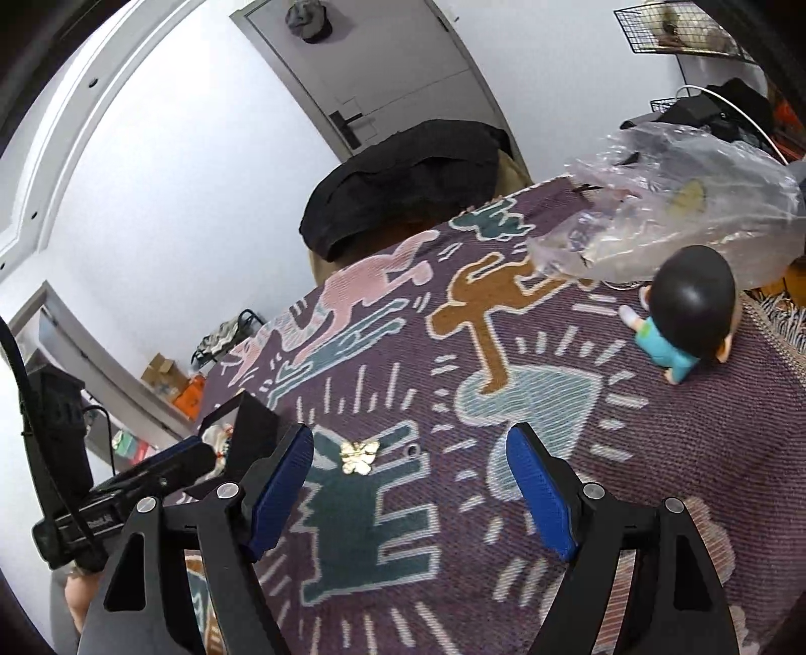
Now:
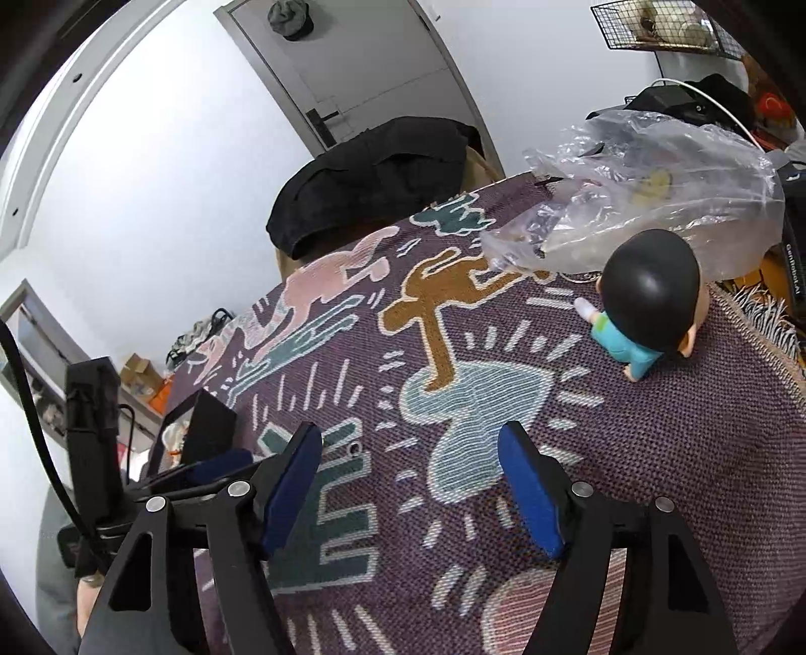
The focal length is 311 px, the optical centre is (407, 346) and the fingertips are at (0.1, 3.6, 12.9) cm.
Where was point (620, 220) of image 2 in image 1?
[663, 233]
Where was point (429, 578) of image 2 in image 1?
[493, 572]
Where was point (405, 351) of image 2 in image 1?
[457, 355]
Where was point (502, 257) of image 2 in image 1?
[549, 264]
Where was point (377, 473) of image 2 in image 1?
[436, 474]
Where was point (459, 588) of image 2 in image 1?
[521, 580]
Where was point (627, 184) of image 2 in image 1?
[663, 194]
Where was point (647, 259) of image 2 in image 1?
[690, 273]
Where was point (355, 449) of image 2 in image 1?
[412, 451]
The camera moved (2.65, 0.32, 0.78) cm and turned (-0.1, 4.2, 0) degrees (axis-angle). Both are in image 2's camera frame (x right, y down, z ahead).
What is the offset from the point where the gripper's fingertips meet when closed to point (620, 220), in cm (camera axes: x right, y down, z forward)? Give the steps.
In image 1: (663, 233)
Lens distortion: too large to triangulate
Estimated depth ≈ 15.4 cm
Right of the camera ≈ 13.8 cm
Down from the camera ≈ -8.2 cm
Offset = (right, down, depth) - fingertips = (13.8, -8.2, 15.4) - (0.1, 3.6, 12.9) = (13.7, -11.8, 2.5) cm
Between the fingers? no
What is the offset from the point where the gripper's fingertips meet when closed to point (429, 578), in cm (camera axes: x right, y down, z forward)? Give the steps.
In image 1: (493, 572)
Lens distortion: too large to triangulate
Estimated depth ≈ 13.7 cm
Right of the camera ≈ 1.2 cm
Down from the camera ≈ 12.9 cm
Offset = (right, down, depth) - fingertips = (1.2, 12.9, 13.7) - (0.1, 3.6, 12.9) = (1.1, 9.3, 0.8) cm
Between the fingers? no
